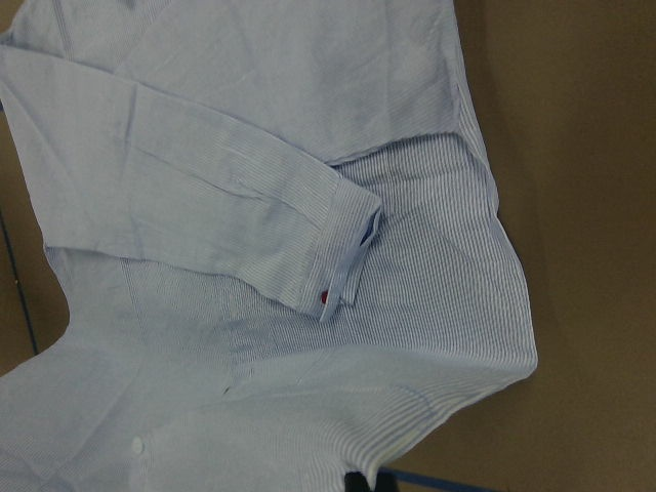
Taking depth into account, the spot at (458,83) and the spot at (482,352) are 185 millimeters apart.
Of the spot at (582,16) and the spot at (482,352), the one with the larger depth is the spot at (482,352).
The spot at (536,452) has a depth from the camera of 339 millimeters.
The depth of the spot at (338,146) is 363 millimeters.
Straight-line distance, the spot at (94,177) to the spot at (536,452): 491 millimeters.
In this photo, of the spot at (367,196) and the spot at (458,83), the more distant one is the spot at (367,196).
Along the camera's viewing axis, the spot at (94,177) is 513 millimeters out.
